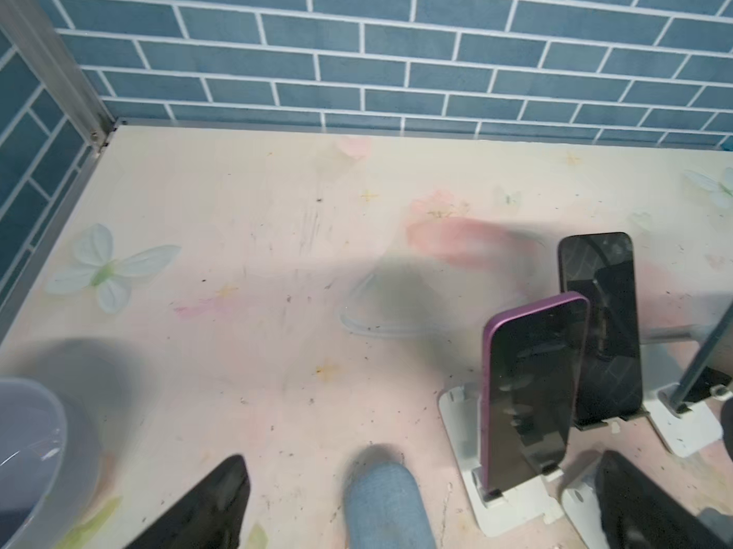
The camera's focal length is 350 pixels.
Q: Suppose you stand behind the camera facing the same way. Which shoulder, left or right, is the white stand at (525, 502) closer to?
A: right
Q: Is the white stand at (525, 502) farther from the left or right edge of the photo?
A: left
